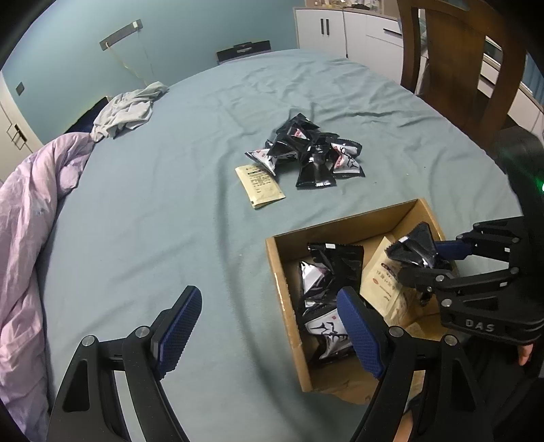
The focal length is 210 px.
distance point (202, 407) and the bed sheet located at (153, 221)
A rough figure will do.

28 centimetres

I want to know how far point (406, 362) is from the camera. A rough figure will do.

5 centimetres

Can you tell how far the bed sheet located at (153, 221) is from the camera? A rough figure will do.

30 centimetres

What is the depth value of point (306, 65)? A rough figure will do.

55 centimetres

